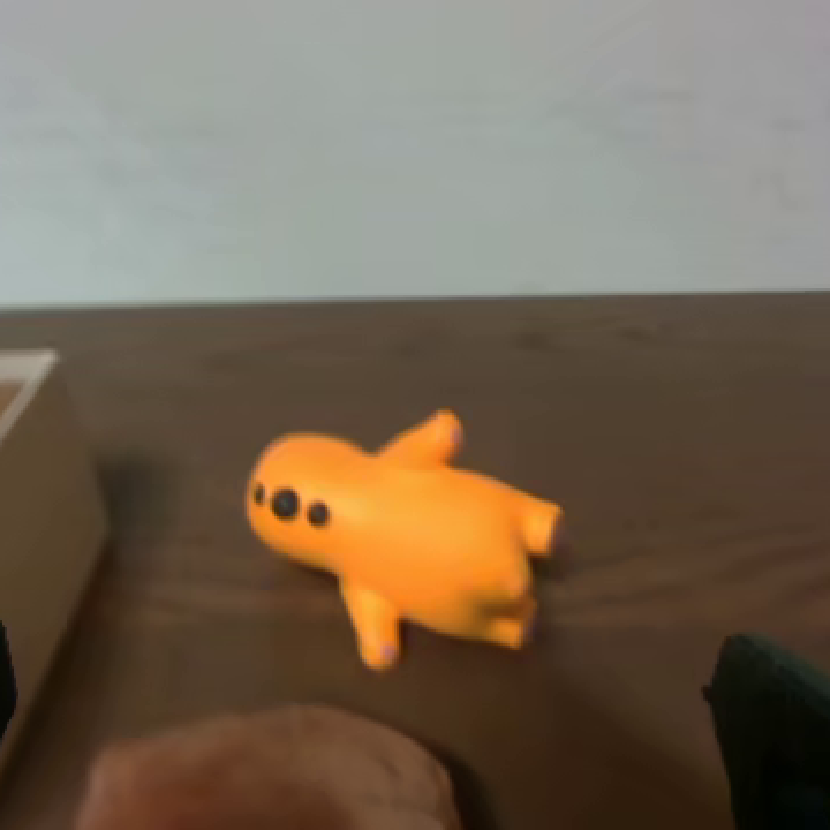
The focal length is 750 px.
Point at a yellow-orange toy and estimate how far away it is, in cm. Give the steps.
Location: (420, 531)
Opposite edges: (294, 557), (558, 517)
Apparent span = √((558 - 294)² + (557 - 517)²) = 267 px
Real span ≈ 11.1 cm
Distance = focal length × real span / apparent span = 750 × 11.1 / 267 = 31.2 cm
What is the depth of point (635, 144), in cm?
54.6
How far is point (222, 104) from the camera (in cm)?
54.2
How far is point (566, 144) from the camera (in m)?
0.55
